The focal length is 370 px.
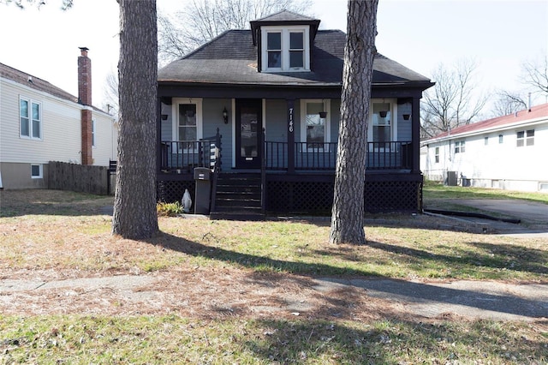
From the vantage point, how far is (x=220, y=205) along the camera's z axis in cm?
988

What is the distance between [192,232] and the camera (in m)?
7.19

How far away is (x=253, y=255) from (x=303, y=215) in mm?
4826

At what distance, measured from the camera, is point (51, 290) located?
13.6 feet

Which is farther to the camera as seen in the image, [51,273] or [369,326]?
[51,273]

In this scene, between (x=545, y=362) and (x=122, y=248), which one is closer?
(x=545, y=362)

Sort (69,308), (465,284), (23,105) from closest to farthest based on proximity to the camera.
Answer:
(69,308)
(465,284)
(23,105)

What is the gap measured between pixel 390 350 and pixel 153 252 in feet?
12.8

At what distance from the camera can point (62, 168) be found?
16953mm

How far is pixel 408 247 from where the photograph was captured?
648 cm

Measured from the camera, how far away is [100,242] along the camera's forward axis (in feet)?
19.8

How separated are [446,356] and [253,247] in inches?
150

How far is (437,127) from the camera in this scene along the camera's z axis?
1802 inches

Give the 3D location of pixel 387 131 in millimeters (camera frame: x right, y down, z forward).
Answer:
(3768, -1692, 12406)

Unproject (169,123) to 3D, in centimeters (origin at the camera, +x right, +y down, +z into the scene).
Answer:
(-342, -193, 1227)

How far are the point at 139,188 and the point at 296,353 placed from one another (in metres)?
4.32

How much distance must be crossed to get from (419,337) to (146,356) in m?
2.18

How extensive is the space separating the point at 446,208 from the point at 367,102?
302 inches

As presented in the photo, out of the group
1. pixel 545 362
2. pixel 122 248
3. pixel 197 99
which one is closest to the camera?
pixel 545 362

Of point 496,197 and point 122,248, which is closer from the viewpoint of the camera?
point 122,248

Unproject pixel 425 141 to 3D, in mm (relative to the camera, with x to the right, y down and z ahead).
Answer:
(12914, -3476, 31922)

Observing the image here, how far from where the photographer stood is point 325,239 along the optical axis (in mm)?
6898

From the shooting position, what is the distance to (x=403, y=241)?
692 centimetres
